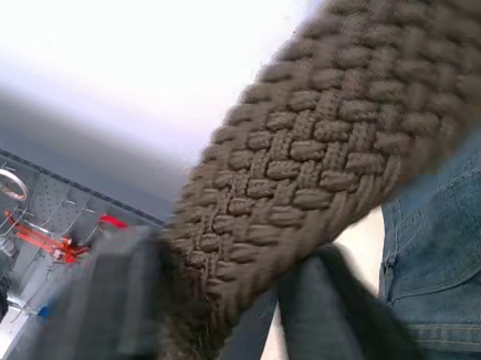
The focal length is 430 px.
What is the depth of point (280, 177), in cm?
7.6
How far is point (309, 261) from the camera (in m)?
0.073
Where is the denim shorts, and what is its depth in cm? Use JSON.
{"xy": [462, 246], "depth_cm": 29.0}
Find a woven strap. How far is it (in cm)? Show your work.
Location: (382, 84)
Opposite edges: (241, 98), (363, 216)
Size in pixels = sqrt((363 - 241)**2 + (216 - 98)**2) = 170 px
Physical size ~ 3.0 cm
Distance from the camera = focal length * physical size / size in pixels = 430 * 3.0 / 170 = 7.6 cm
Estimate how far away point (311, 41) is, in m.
0.074
